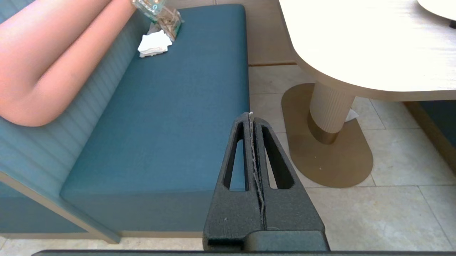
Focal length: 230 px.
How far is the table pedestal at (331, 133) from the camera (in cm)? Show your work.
Real size ≈ 39.5 cm
Edge pixels: (288, 141), (361, 129)
Size in the image = √((361 − 288)² + (141 − 129)²) = 74 px
Distance = focal length × real size ÷ size in the image = 230 × 39.5 ÷ 74 = 122.8 cm
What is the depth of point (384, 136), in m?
1.201
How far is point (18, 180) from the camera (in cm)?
52.4
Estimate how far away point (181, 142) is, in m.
0.681
